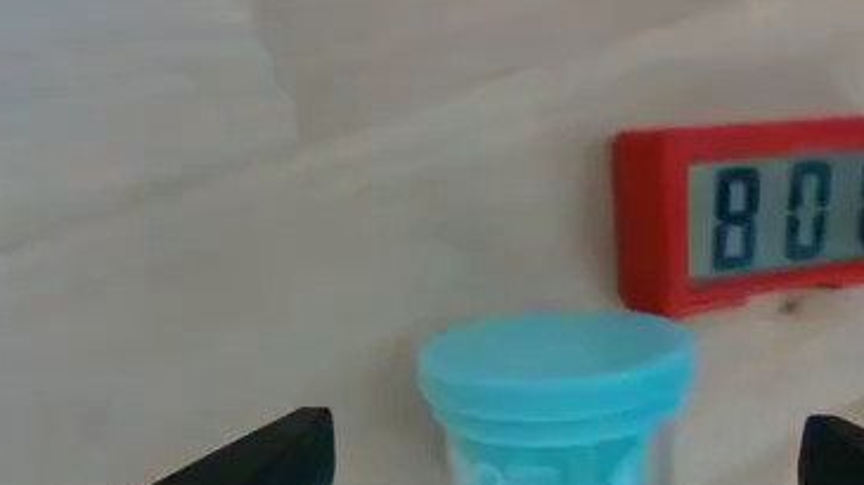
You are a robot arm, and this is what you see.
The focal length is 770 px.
If the next step is backing off from the red clock, which way, left or right in the camera image, should the gripper head? Answer: left
Which side of the teal lid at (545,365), left or right from the camera's view, can a gripper come in from sideways with no risk of bumping the red clock? Answer: left
